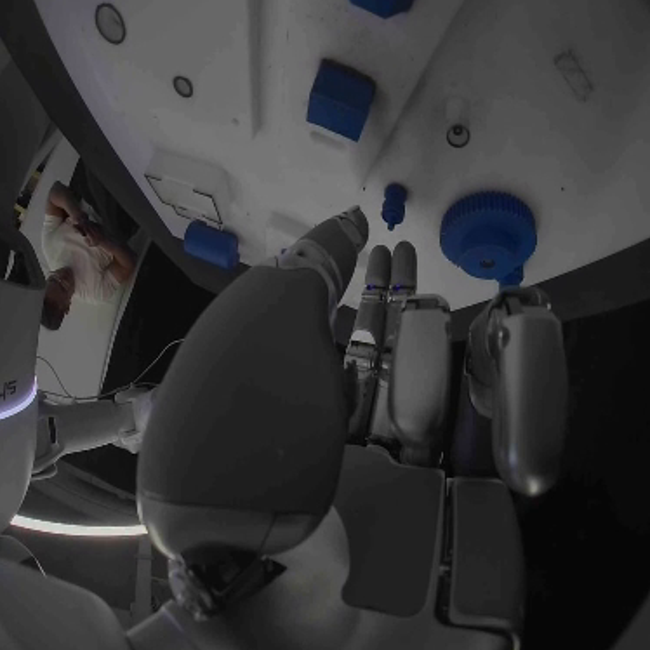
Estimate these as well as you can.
### Report the depth value at the gear near (487, 232). Give it in inches.
4.3 inches.

### How far is the small blue peg near (393, 202) from where the picture was taken (inches)?
4.9 inches.

### How far would I have to move to get from the small blue peg near (393, 202) to the gear near (487, 232) in a straight line (inches)?
2.2 inches.

### In this image, which is closer: point (192, 259) or point (355, 171)?
Point (355, 171).

### I want to know how far point (517, 237) is from the camera. Give it in inches.
4.1 inches.

